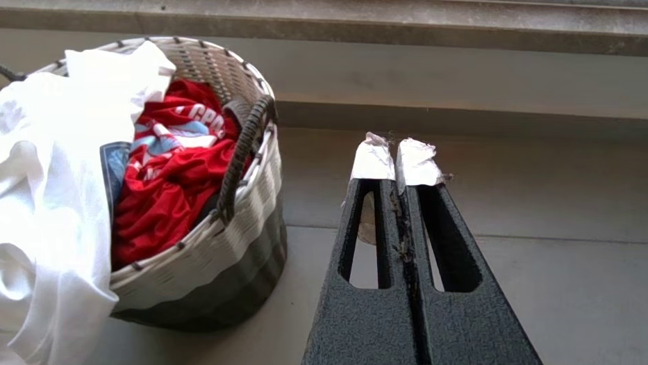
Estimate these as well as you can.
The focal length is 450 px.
Prompt: Please compute the straight-line distance between the tiled floor @ 603,278 and the point at 98,204. In centimeters, please.
Response: 74.5 cm

Prompt: distance from the point at 204,177 to the point at 627,81, in centimeters?
Response: 80.3 cm

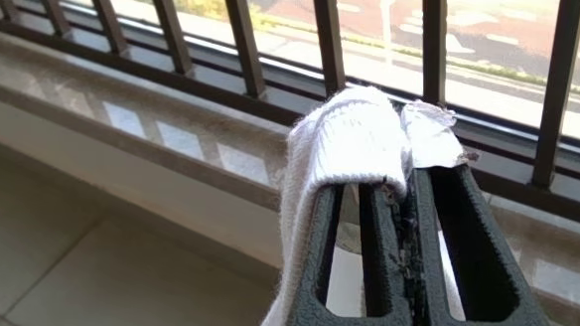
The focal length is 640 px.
Prompt: Please compute the straight-line distance between the point at 176,95 and the point at 12,143. In centimeters, please.
Response: 53.2 cm

Prompt: distance from the point at 267,212 to the point at 55,101, in centimeters?
Response: 43.0 cm

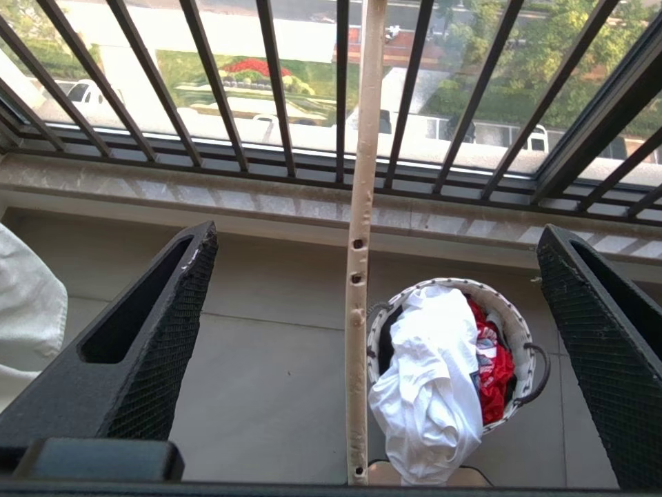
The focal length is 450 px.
Prompt: Please compute the straight-line distance between the red garment @ 493,366 and the point at 476,422. In centimeters, please.
Response: 13.5 cm

Prompt: distance from the point at 297,386 to the white garment @ 428,386, in centimeters?
Response: 52.6 cm

